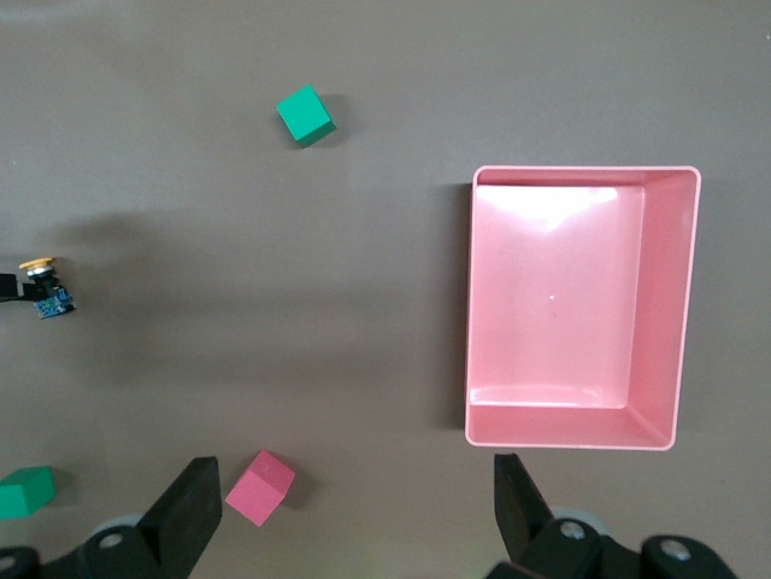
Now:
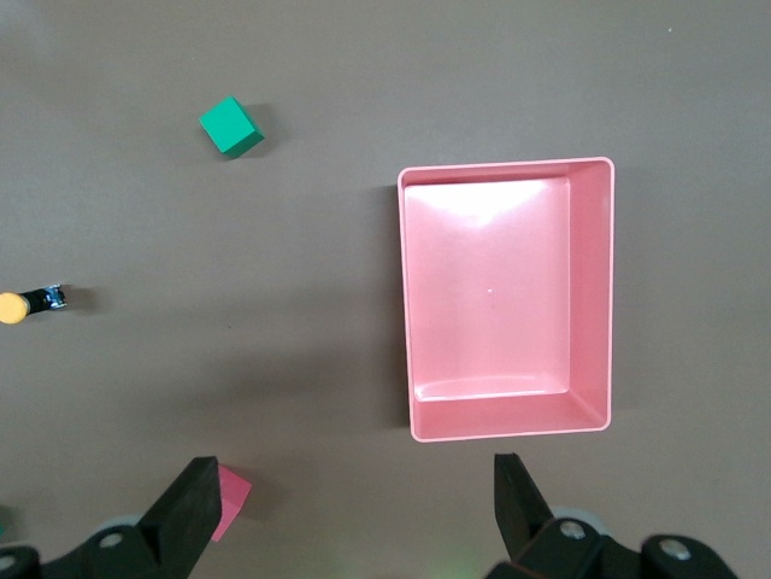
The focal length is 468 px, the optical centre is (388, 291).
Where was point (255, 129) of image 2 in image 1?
[330, 119]
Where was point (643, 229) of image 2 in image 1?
[720, 245]
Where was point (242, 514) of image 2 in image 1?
[285, 502]
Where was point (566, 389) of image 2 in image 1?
[624, 404]
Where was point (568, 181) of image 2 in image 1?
[643, 190]
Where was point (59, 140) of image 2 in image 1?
[138, 120]
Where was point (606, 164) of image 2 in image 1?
[692, 174]
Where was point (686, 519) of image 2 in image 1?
[743, 553]
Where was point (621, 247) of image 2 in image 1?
[694, 262]
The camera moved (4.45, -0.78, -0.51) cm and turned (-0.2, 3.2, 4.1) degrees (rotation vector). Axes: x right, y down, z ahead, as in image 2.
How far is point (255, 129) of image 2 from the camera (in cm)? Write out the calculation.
Same point in image 1: (330, 119)
Lens distortion: small
With the camera's turn undone = (330, 119) rotated by (0.2, -3.2, -4.1) degrees = (291, 121)
Shift in x = 291 - 255 = 36 px
Pixels from centre = 291 - 388 = -97 px
Depth = (focal length × move right - pixels from centre × move ahead) / shift = (468 × 4.45 - (-97) × (-0.51)) / 36 = (2082.6 - 49.47) / 36 = 2033.13 / 36 = 56.5 cm
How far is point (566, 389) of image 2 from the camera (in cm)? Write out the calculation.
Same point in image 1: (624, 404)
Lens distortion: small
With the camera's turn undone = (624, 404) rotated by (0.2, -3.2, -4.1) degrees = (599, 384)
Shift in x = 599 - 566 = 33 px
Pixels from centre = 599 - 388 = 211 px
Depth = (focal length × move right - pixels from centre × move ahead) / shift = (468 × 4.45 - 211 × (-0.51)) / 33 = (2082.6 - (-107.61)) / 33 = 2190.21 / 33 = 66.4 cm
